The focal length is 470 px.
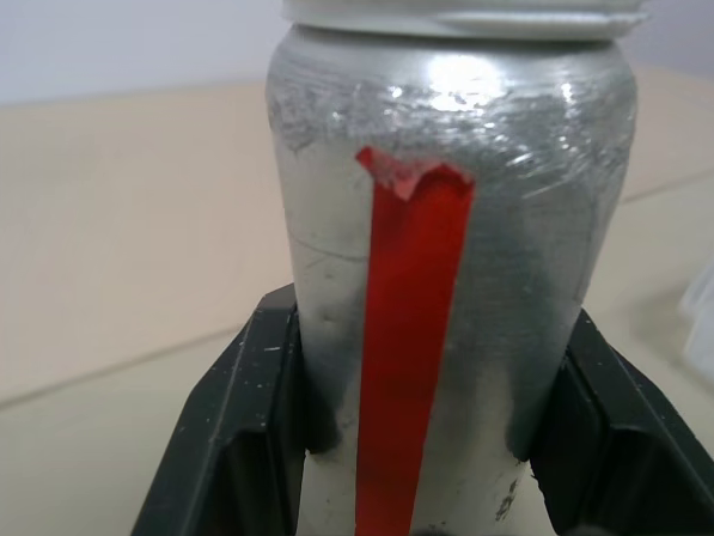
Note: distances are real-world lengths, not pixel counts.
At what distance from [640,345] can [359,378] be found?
0.155 m

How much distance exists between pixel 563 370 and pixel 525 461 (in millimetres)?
20

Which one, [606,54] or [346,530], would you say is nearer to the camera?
[606,54]

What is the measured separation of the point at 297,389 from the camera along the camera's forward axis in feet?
0.232

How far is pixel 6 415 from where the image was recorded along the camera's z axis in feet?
0.474

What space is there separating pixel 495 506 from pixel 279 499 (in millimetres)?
40

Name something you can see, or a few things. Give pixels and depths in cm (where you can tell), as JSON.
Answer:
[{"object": "silver jar", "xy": [458, 254]}, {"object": "table", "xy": [123, 242]}, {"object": "red strip", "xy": [402, 363], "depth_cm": 5.9}]

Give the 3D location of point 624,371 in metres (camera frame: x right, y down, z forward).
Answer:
(0.038, 0.015, 0.066)

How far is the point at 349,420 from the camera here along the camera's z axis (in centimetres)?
6.8

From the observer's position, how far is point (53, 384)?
15.7 centimetres

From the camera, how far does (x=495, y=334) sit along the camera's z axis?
5.7 cm

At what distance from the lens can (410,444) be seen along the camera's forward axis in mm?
66

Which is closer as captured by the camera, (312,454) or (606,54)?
(606,54)

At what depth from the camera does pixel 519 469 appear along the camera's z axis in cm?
7.8

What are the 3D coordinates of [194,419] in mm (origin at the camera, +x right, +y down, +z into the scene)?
(-21, 19, 61)

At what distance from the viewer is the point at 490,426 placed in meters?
0.066
